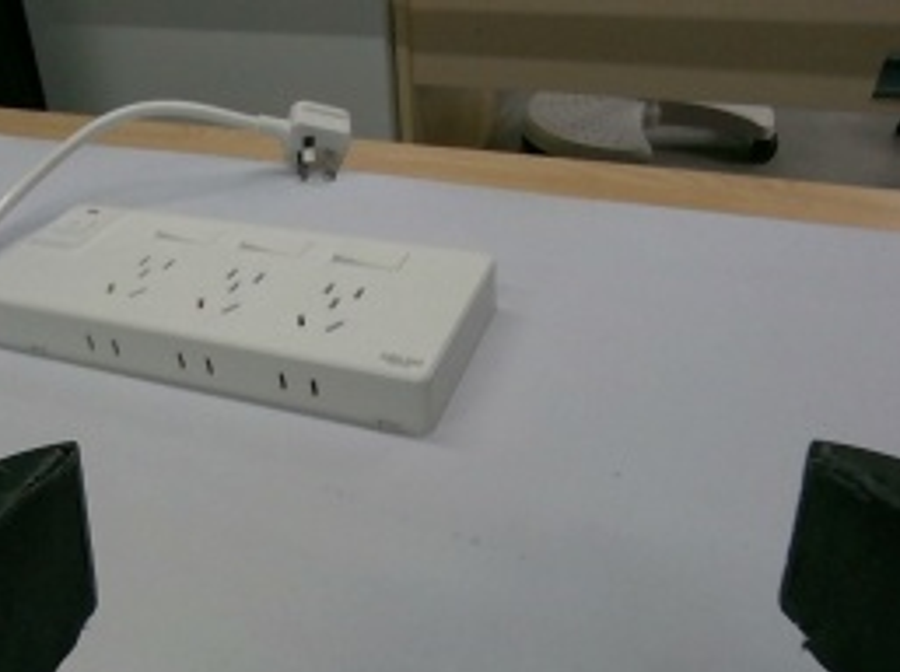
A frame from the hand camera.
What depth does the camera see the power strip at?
27.8 cm

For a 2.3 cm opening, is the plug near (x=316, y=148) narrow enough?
no

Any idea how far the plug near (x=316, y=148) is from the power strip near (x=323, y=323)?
19.6 cm

